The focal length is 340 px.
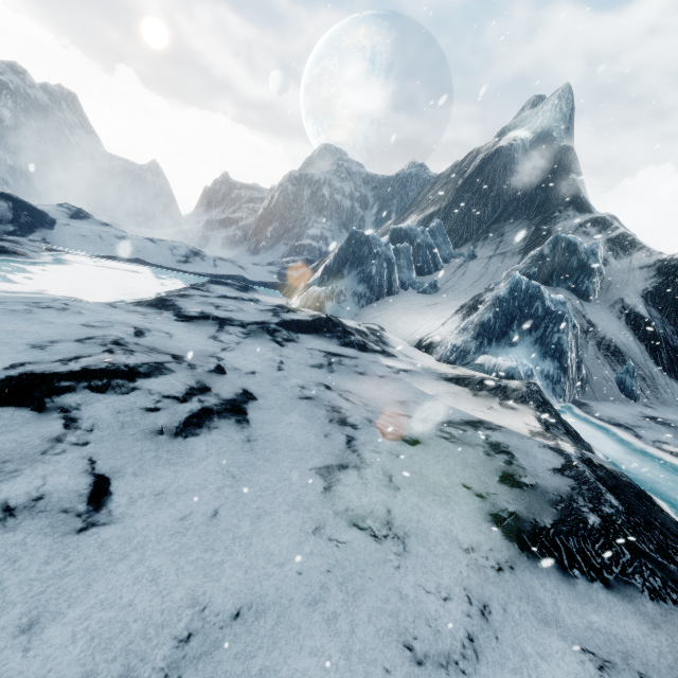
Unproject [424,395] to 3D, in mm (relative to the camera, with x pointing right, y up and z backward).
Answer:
(2930, -1947, -11648)

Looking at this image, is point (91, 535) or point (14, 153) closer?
point (91, 535)

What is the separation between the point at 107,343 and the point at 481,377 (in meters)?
12.7

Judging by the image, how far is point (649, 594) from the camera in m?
4.87

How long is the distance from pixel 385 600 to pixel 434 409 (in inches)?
278

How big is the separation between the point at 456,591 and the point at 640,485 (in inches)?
360

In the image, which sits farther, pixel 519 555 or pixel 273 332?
pixel 273 332

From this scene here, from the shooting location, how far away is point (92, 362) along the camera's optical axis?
7047 millimetres

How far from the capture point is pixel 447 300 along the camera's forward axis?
2647cm

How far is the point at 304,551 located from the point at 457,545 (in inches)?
91.1

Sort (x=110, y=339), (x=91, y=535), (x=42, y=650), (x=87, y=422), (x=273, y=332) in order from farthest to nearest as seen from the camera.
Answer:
(x=273, y=332)
(x=110, y=339)
(x=87, y=422)
(x=91, y=535)
(x=42, y=650)

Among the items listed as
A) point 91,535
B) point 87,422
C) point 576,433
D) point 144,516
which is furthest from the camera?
point 576,433

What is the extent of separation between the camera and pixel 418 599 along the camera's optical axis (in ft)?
13.0

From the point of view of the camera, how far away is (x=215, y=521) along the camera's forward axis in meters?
4.41

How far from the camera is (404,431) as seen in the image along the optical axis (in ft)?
26.1

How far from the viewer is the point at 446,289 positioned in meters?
29.8

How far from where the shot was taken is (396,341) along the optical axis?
2103 centimetres

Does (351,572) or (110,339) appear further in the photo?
(110,339)

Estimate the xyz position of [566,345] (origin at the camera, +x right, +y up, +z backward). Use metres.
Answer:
(12.20, -0.37, -18.20)

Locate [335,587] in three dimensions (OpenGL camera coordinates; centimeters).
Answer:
(-4, -286, -390)

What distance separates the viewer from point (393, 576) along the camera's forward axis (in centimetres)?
418

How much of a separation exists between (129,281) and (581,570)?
28468 mm

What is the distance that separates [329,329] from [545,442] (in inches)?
390
